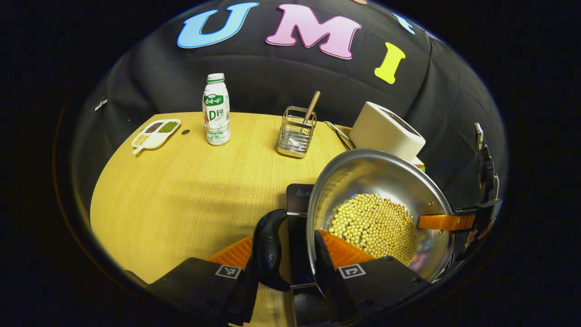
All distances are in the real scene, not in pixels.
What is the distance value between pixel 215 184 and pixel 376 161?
30.4 cm

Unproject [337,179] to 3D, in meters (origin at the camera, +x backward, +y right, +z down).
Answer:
(-0.202, 0.069, 0.022)

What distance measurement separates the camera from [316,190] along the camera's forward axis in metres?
0.139

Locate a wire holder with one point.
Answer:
(296, 132)

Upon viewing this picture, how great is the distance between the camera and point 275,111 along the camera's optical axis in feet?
1.899

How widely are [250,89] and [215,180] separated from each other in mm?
439

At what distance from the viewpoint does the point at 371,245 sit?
15.9cm

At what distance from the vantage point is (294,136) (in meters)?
0.350

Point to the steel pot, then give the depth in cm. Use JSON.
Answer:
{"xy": [376, 181], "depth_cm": 23.8}

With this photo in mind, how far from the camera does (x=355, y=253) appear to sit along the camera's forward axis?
85 mm

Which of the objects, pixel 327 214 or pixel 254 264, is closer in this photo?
pixel 254 264

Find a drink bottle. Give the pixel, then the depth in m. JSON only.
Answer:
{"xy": [216, 109], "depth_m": 0.267}

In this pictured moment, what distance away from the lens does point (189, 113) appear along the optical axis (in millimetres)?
449

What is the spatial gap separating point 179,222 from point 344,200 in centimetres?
28.8

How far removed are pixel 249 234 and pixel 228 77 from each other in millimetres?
595

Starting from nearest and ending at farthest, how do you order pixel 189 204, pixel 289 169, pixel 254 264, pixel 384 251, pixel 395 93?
pixel 254 264 → pixel 384 251 → pixel 189 204 → pixel 289 169 → pixel 395 93

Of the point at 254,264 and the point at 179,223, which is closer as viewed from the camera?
the point at 254,264

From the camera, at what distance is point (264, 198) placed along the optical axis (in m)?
0.260

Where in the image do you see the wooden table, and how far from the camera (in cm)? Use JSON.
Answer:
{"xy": [181, 190], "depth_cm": 22.7}

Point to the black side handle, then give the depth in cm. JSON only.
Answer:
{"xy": [268, 250], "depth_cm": 9.1}

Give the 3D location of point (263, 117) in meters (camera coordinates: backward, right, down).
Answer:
(-0.493, -0.097, -0.197)

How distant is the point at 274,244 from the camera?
98 millimetres
